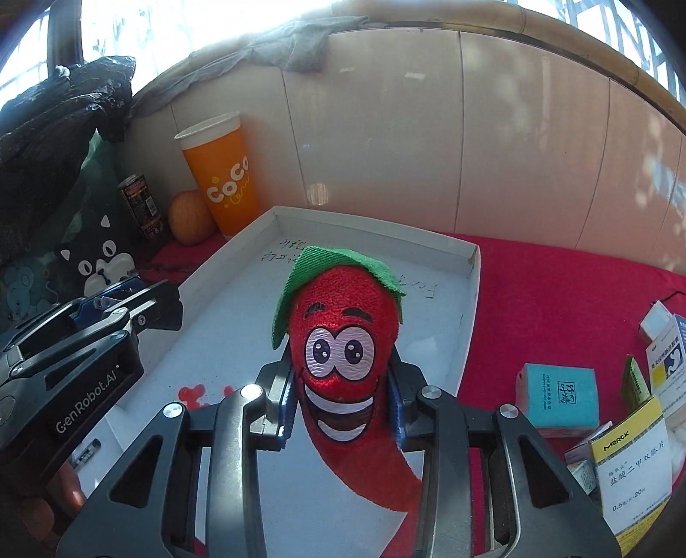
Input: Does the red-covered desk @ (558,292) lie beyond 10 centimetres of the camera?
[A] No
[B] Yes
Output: B
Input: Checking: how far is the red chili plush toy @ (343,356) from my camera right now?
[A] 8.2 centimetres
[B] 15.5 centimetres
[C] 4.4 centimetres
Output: A
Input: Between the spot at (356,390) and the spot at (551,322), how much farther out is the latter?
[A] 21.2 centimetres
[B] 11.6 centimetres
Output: B
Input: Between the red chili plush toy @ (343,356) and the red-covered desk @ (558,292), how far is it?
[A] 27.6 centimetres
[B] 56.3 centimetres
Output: A
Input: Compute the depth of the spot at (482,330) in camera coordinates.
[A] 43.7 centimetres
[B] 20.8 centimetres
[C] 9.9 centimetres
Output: B
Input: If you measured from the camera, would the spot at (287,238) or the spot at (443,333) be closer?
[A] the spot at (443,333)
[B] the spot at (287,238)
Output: A
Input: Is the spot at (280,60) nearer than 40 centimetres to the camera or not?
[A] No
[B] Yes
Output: B
